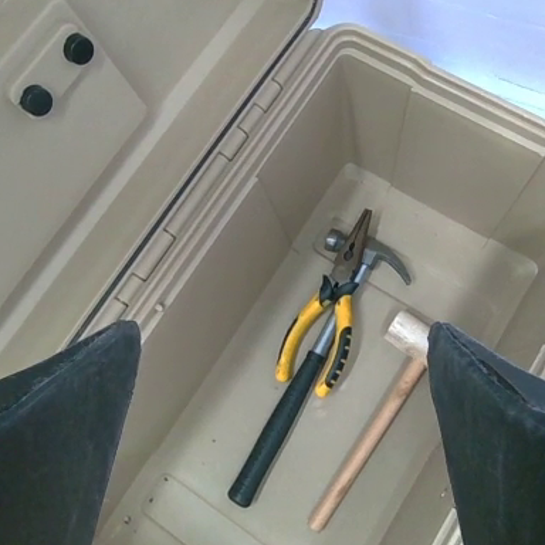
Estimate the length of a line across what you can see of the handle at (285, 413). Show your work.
Physical span ≈ 13.3 cm
Edges: (237, 502), (318, 354)
Span in pixels = √((318 - 237)² + (502 - 354)²) = 169 px
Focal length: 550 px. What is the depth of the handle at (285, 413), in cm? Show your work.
Distance = focal length · physical span / span in pixels = 550 · 13.3 / 169 = 43.3 cm
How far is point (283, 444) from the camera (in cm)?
45.7
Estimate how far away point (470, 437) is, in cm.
11.3
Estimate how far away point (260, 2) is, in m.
0.349
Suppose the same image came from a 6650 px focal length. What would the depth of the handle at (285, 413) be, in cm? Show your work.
Distance = focal length · physical span / span in pixels = 6650 · 13.3 / 169 = 523.3 cm
